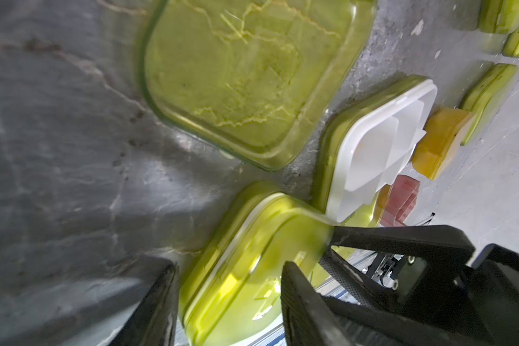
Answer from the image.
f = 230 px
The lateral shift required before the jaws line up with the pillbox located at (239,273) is 0.4 cm to the right.
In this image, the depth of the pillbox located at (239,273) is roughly 8.8 cm.
